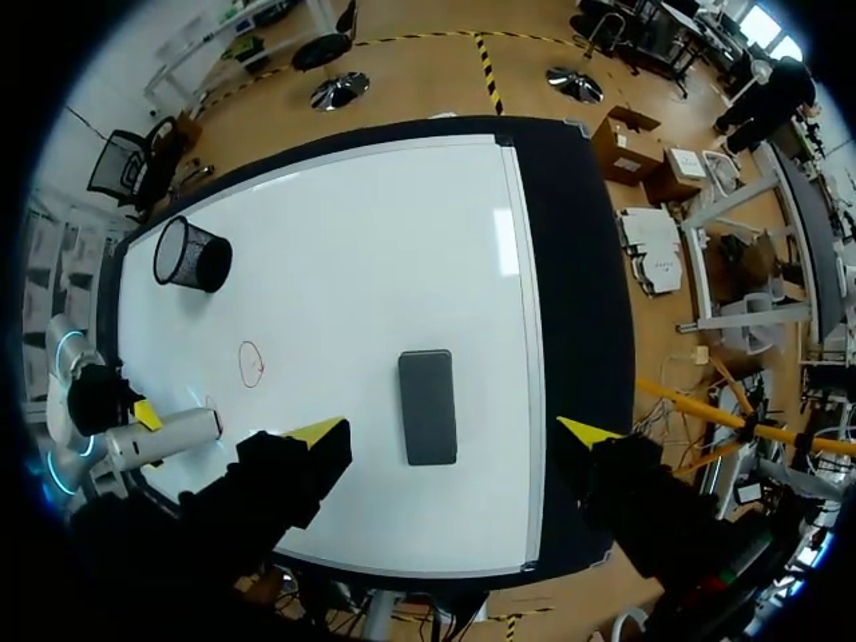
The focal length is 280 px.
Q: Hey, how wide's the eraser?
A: about 4.8 cm
